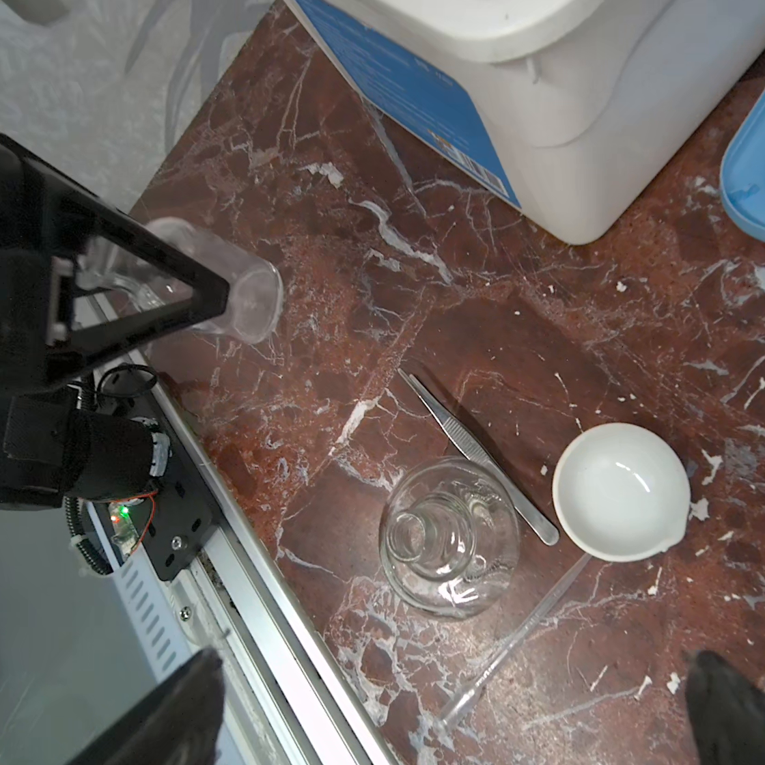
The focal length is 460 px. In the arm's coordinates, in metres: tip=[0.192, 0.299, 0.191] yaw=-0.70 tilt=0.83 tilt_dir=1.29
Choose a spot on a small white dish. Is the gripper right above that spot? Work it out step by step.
Small white dish: at (618, 479)
Where the gripper would land: (578, 588)
Gap right in the picture: about 0.027 m
Gap up in the picture: about 0.053 m
Picture right, in the arm's axes = (cos(yaw), sin(yaw)) = (cos(-0.70), sin(-0.70)) = (0.765, -0.644)
Picture up, in the arm's axes = (-sin(yaw), cos(yaw)) = (0.644, 0.765)
Move = gap right * picture right + gap up * picture up = 0.027 * (0.765, -0.644) + 0.053 * (0.644, 0.765) = (0.055, 0.023) m
Goal = tip + move = (0.192, 0.299) + (0.055, 0.023) = (0.247, 0.322) m
Distance to move = sqrt(0.055^2 + 0.023^2) = 0.060 m
Lined up (within 0.02 m)? 0.060 >= 0.02, so no
